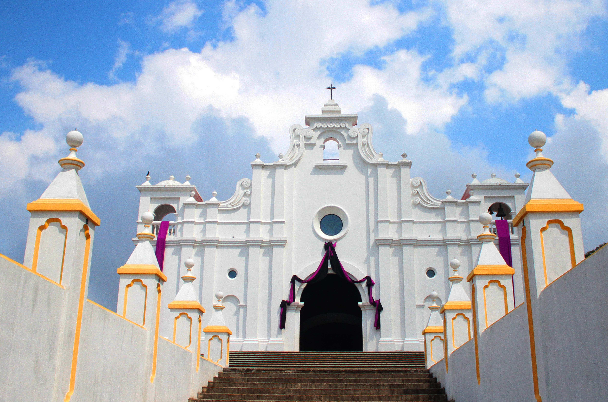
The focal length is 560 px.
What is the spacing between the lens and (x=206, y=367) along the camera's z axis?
44.6ft

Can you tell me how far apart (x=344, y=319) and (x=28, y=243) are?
2255 centimetres

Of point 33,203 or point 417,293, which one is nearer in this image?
point 33,203

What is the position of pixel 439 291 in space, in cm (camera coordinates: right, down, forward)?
(551, 368, 2276)

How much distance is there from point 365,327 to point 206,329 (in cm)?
832

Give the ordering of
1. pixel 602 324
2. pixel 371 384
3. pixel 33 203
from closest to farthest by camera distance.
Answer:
pixel 602 324 → pixel 33 203 → pixel 371 384

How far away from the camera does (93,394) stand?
667cm

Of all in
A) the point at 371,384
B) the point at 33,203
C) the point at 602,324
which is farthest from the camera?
the point at 371,384

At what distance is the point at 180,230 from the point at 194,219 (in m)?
0.76

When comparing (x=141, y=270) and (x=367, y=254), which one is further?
(x=367, y=254)

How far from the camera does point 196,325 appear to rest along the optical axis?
12556 mm

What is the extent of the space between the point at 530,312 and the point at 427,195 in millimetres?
18355

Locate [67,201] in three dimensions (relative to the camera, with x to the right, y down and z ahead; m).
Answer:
(-2.68, 0.01, 6.35)

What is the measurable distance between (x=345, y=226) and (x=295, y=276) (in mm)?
3067

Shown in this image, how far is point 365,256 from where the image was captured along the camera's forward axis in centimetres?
2337

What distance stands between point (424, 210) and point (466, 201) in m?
1.81

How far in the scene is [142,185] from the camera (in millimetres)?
24780

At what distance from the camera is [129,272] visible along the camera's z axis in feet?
30.0

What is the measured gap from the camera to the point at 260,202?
24.2m

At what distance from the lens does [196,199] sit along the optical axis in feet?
85.2

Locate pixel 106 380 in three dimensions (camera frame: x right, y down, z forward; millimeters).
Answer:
(-2505, 2280, 7104)

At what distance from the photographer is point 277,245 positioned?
2347 cm
